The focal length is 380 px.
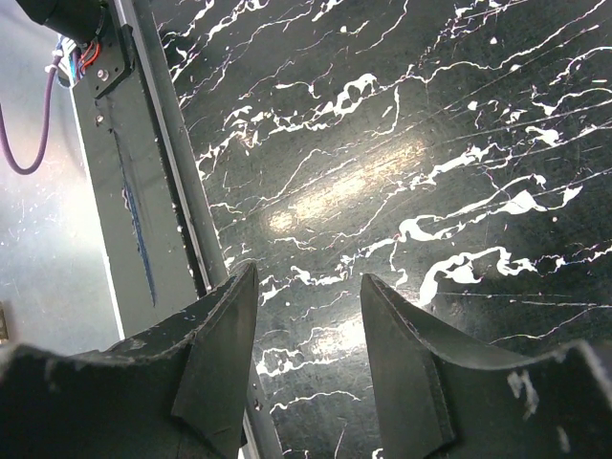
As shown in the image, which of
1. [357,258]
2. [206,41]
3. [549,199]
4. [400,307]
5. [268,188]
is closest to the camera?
[400,307]

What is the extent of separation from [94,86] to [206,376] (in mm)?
526

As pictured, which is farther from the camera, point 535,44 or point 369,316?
point 535,44

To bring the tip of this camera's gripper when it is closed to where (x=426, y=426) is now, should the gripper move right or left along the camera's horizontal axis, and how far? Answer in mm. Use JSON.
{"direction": "right", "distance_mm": 23}

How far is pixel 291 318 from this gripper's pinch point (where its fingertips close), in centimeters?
19.0

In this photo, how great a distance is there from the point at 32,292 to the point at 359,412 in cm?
48.9

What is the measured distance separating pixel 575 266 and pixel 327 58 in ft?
0.835

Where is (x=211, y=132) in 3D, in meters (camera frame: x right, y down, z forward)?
(-0.103, -0.106, 0.391)

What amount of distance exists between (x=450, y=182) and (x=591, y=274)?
10.7 centimetres

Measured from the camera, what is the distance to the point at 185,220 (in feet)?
1.313

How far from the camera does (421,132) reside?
290 millimetres

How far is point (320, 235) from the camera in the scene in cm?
32.4

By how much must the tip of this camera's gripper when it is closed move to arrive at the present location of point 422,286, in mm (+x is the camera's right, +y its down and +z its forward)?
(86, 20, 132)

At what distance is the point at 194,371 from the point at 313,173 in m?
0.272

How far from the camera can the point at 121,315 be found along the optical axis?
42.8 cm

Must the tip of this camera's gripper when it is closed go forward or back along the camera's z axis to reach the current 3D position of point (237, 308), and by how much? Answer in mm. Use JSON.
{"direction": "back", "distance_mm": 37}

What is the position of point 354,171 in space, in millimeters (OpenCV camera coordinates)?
(37, -52, 314)

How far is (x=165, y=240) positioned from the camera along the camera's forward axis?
0.407 m

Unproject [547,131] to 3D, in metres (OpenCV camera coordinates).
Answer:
(0.161, -0.069, 0.251)

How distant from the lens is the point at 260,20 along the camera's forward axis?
0.373 metres

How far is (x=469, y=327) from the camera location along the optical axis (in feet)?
0.865

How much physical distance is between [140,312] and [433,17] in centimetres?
40.4

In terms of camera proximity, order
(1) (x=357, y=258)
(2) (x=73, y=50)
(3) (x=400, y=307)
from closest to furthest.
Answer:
(3) (x=400, y=307) → (1) (x=357, y=258) → (2) (x=73, y=50)

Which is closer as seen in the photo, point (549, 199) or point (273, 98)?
point (549, 199)

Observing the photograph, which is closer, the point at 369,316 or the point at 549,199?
the point at 369,316

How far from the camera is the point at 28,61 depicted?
1.899 feet

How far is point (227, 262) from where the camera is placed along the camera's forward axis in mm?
368
